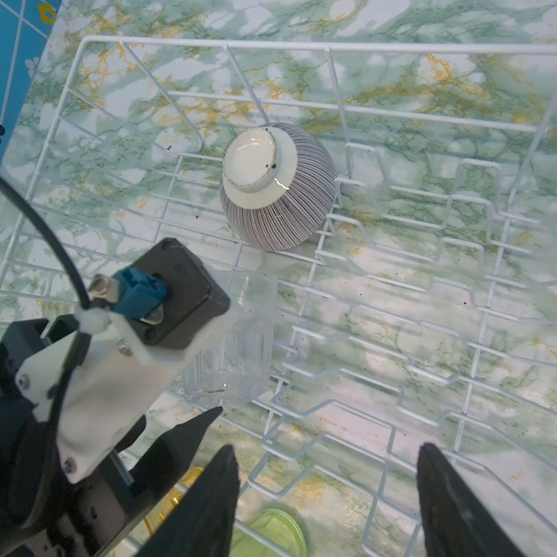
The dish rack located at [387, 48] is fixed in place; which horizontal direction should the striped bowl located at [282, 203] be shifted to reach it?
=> Right.
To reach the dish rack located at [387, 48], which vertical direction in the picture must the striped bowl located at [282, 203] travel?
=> Up.
